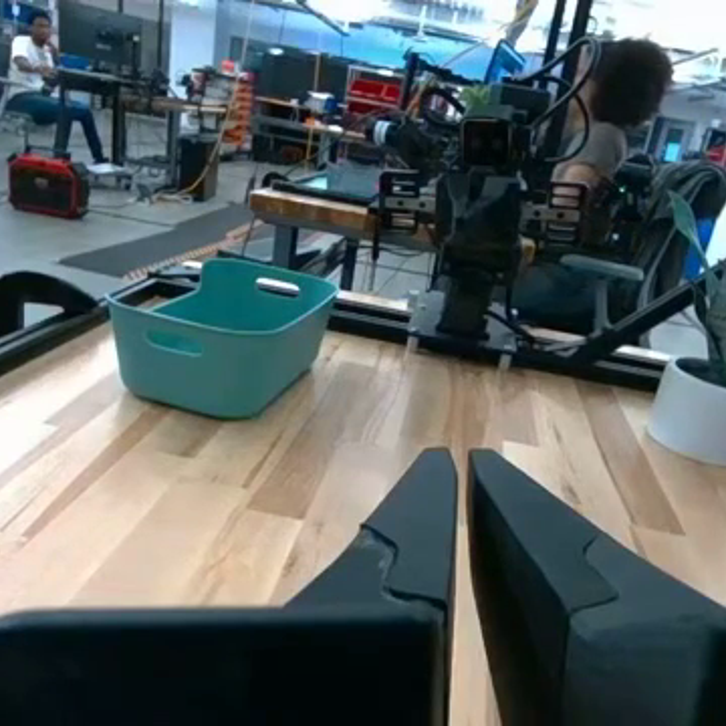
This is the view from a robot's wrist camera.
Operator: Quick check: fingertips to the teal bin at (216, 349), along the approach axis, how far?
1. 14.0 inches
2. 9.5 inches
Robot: 1. 14.0 inches
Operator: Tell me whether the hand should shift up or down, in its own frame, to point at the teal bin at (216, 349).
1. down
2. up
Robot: 1. down
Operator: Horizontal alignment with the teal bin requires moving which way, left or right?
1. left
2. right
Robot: 1. left
